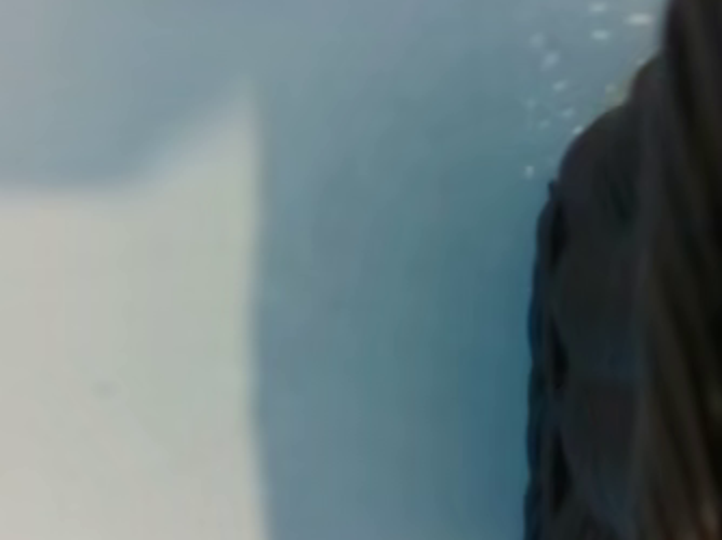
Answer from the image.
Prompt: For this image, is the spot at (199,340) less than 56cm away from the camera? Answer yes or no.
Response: yes

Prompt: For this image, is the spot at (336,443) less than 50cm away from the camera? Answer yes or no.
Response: yes

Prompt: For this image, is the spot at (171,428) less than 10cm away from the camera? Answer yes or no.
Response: no

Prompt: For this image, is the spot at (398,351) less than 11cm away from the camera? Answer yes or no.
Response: no

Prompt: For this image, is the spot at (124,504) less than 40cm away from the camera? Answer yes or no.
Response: yes

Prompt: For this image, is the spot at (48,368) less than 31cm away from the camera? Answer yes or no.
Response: yes

